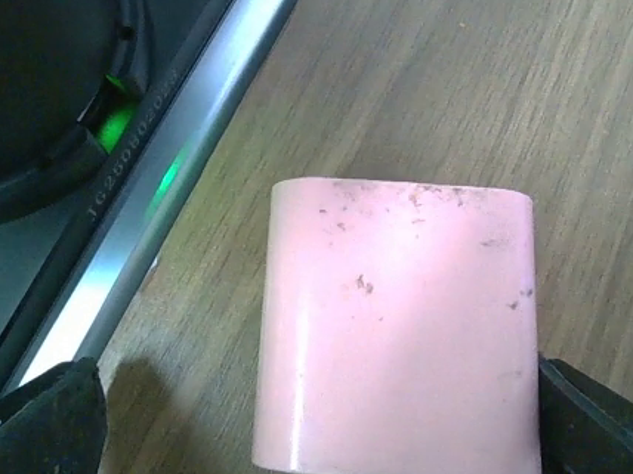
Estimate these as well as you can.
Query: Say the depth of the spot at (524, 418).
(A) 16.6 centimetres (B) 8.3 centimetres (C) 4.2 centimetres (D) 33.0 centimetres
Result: (B)
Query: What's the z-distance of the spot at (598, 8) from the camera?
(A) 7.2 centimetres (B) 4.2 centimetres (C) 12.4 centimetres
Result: (C)
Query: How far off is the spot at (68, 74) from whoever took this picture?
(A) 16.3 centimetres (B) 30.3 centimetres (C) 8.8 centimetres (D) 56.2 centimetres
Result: (C)
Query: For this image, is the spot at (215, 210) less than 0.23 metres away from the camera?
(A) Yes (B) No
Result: (A)
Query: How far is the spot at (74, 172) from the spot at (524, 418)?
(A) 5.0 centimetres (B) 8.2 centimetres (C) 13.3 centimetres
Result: (B)
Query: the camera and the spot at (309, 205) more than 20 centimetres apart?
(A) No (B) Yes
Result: (A)
